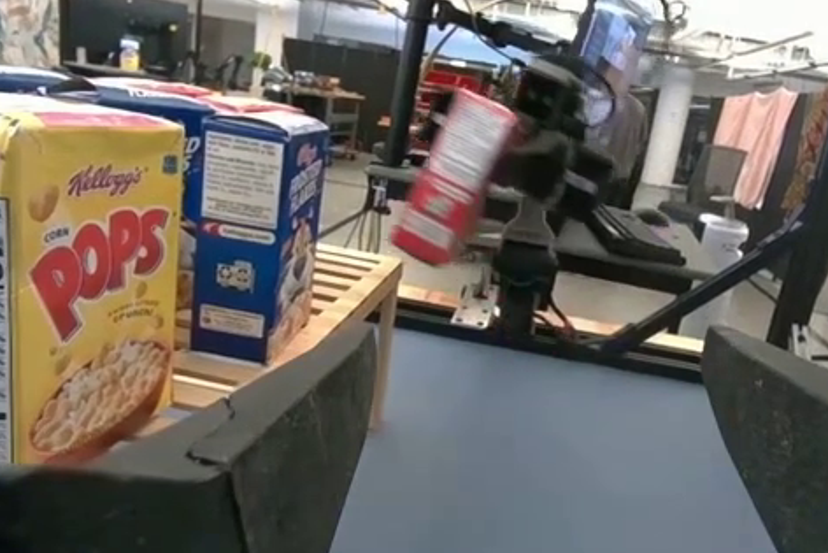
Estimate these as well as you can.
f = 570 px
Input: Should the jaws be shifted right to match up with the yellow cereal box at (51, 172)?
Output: No.
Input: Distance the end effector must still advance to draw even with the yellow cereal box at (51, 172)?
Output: Roughly 63 millimetres.
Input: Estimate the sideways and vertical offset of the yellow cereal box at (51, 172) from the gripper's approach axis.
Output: Left 137 millimetres, then up 21 millimetres.
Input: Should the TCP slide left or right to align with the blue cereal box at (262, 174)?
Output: Left.
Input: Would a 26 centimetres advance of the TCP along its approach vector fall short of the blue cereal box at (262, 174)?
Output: No.
